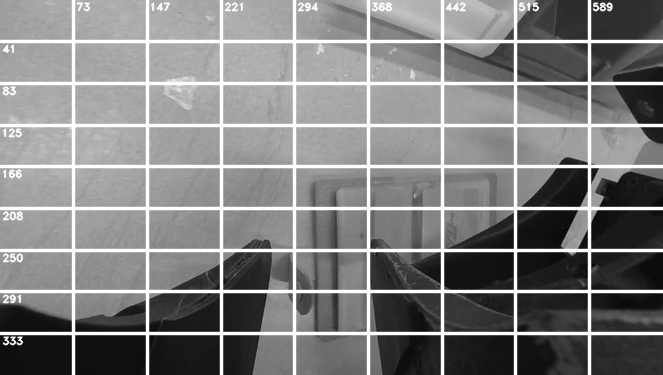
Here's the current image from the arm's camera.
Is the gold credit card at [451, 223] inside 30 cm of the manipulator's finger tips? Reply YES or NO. YES
